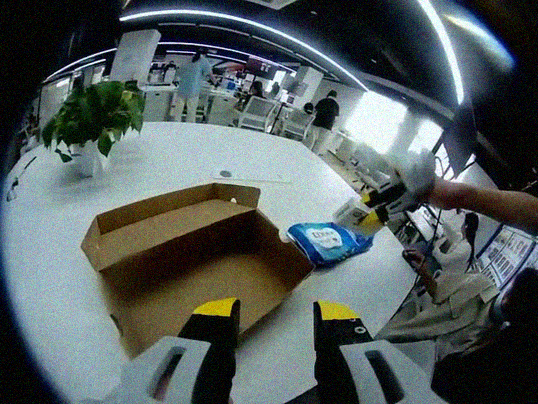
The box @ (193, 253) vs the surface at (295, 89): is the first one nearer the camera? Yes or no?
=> Yes
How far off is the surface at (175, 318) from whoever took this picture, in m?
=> Roughly 0.20 meters
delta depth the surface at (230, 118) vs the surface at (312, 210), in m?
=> Roughly 1.94 meters
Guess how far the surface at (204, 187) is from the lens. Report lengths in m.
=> Roughly 0.39 meters
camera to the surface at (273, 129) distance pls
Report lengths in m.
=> Roughly 3.13 meters
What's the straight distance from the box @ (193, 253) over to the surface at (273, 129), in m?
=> Roughly 3.37 meters
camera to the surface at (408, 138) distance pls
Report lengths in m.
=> Roughly 2.97 meters
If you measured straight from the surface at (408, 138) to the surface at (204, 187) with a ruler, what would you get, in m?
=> Roughly 4.52 meters
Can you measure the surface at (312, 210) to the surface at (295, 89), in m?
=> Roughly 3.34 meters
